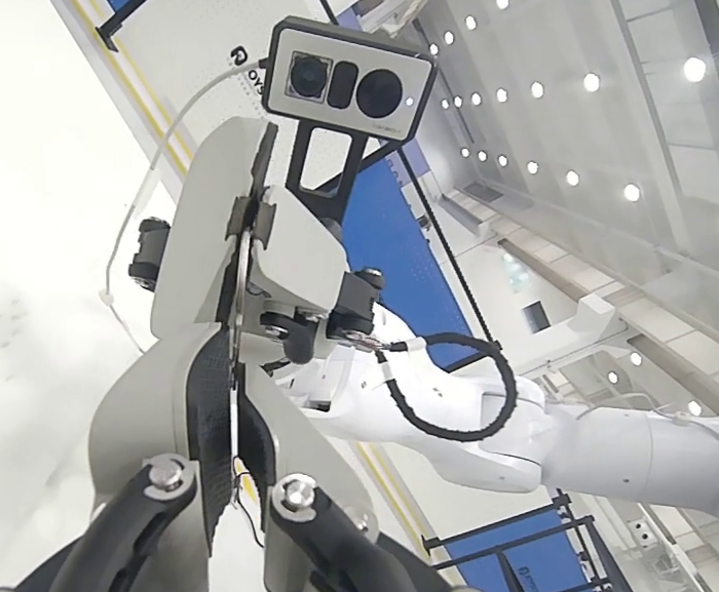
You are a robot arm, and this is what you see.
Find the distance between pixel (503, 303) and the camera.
6.83 m
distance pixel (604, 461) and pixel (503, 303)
6.57 m
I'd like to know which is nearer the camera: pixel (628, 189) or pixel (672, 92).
pixel (672, 92)
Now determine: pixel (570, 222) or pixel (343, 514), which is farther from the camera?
pixel (570, 222)
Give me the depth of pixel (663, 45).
4.88 m
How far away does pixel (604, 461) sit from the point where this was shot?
0.46 m
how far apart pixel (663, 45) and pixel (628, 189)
1.53 m
